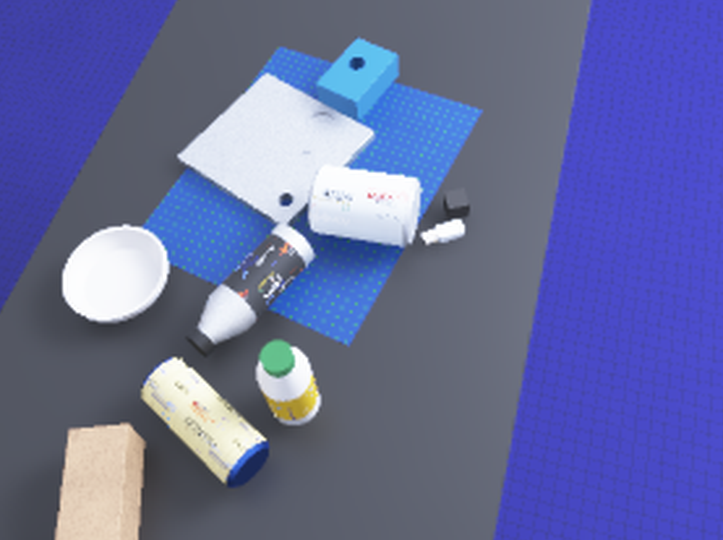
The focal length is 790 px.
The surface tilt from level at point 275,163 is 0°.
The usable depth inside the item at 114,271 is 0.9 inches.
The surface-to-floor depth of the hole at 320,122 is 0.2 inches.
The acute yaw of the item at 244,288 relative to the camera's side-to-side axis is 51°.
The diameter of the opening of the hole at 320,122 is 1.3 inches.
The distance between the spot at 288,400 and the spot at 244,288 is 5.4 inches.
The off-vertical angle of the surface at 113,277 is 90°.
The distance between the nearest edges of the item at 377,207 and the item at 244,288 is 0.8 inches.
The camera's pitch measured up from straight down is 30°.
